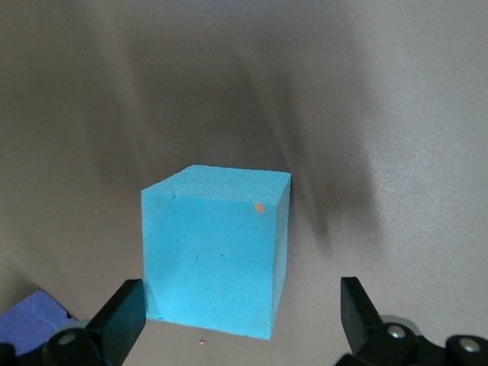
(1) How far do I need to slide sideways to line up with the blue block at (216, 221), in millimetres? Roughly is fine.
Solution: 9 mm to the left
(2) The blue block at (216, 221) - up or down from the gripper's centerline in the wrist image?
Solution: up
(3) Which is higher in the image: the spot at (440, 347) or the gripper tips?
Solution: the gripper tips
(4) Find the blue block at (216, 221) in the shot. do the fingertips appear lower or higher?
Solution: lower
